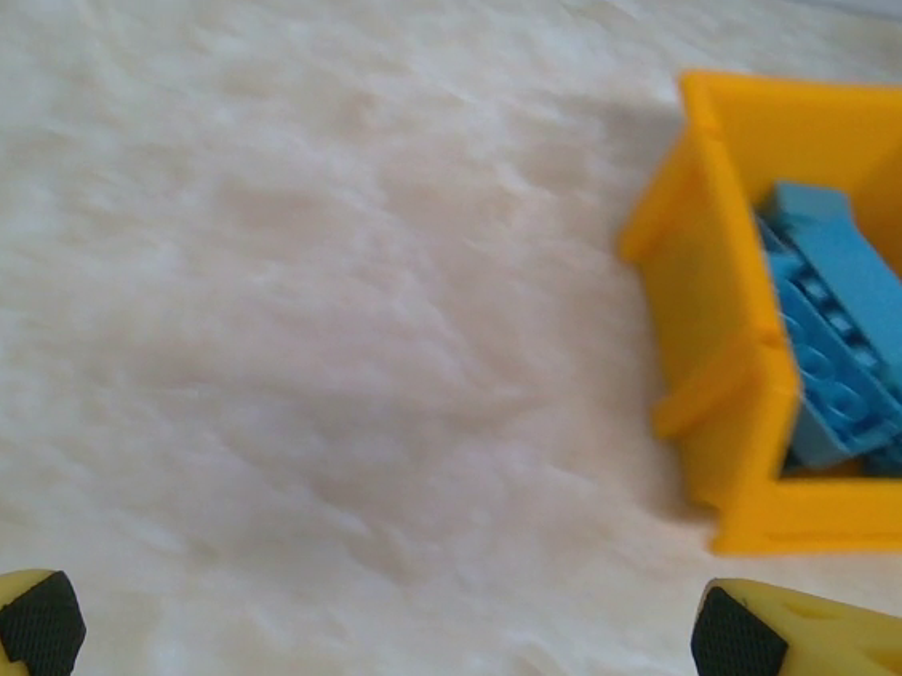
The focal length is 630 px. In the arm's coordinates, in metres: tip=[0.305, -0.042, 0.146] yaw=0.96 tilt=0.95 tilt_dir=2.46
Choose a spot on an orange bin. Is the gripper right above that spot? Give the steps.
Orange bin: pixel (758, 131)
Spot straight below the gripper: (339, 666)
Offset right in the image ≈ 0.165 m
Offset up in the image ≈ 0.202 m
Image right, in the arm's axes = (cos(yaw), sin(yaw)) = (cos(0.96), sin(0.96)) = (0.574, 0.819)
Image up, in the arm's axes = (-sin(yaw), cos(yaw)) = (-0.819, 0.574)
Move = offset right × image right + offset up × image up = 0.165 × (0.574, 0.819) + 0.202 × (-0.819, 0.574) = (-0.071, 0.251) m
Goal = tip + move = (0.305, -0.042) + (-0.071, 0.251) = (0.234, 0.209) m
Length of the move = √((-0.071)² + 0.251²) = 0.261 m
Lined up (within 0.02 m)? 0.261 ≥ 0.02, so no
